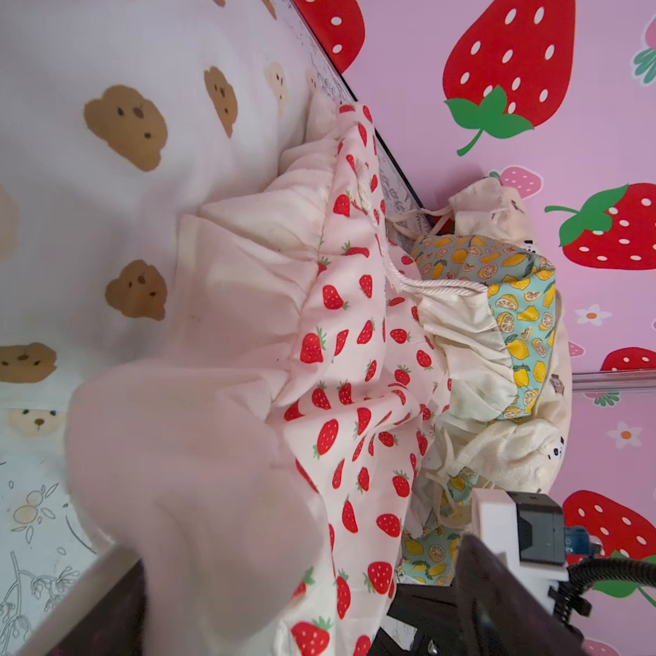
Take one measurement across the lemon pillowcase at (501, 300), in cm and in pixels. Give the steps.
Real span: about 17.4 cm
Edge pixels: (469, 235), (543, 383)
Apparent span = sqrt((543 - 469)^2 + (383 - 235)^2) = 165 px
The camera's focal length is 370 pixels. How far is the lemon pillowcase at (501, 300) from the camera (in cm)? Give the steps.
Distance from the camera = focal length * real span / apparent span = 370 * 17.4 / 165 = 39.0 cm
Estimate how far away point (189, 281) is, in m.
0.222
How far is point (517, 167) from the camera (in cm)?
59.7
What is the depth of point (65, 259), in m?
0.181
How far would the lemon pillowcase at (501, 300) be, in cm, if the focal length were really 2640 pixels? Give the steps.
Distance from the camera = focal length * real span / apparent span = 2640 * 17.4 / 165 = 278.4 cm
